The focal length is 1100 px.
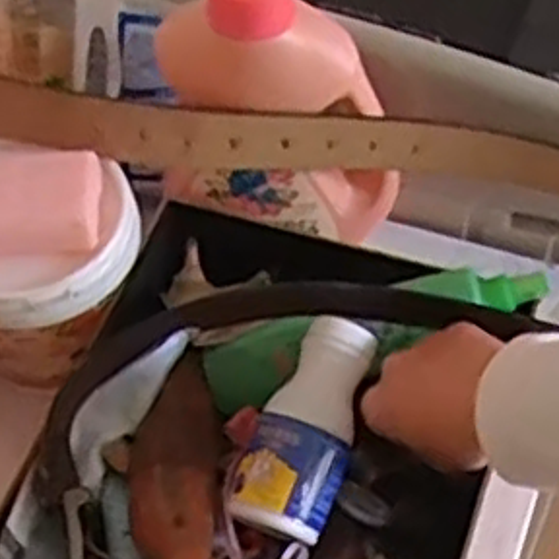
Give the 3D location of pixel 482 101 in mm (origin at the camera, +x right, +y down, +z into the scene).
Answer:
(127, -110, 702)

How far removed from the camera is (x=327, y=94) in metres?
0.667

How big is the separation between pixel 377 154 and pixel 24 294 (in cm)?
22.1

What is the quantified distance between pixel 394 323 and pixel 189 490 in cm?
15.8

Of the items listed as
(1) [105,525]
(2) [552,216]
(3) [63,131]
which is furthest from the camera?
(2) [552,216]

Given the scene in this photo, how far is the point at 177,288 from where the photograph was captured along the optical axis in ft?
2.362

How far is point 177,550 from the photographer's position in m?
0.551

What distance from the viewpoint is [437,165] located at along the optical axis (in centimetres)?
66.8

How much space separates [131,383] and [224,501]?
0.291 feet

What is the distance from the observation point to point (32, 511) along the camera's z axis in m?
0.575

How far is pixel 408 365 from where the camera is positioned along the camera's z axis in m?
0.597

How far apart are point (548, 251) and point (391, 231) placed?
4.37 inches

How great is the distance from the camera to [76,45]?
2.464ft

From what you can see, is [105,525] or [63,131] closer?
[105,525]

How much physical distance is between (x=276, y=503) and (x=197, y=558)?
0.173 feet

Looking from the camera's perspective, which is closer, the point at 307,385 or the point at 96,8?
the point at 307,385

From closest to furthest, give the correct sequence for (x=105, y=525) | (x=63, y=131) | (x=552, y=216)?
(x=105, y=525) → (x=63, y=131) → (x=552, y=216)

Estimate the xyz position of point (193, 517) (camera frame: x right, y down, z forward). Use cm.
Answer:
(-4.5, 12.3, 56.2)

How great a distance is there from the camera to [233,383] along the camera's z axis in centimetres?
66.7

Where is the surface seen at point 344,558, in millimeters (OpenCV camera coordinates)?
(36, 156, 603)

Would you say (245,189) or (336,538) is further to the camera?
(245,189)

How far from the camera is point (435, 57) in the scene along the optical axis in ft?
2.277
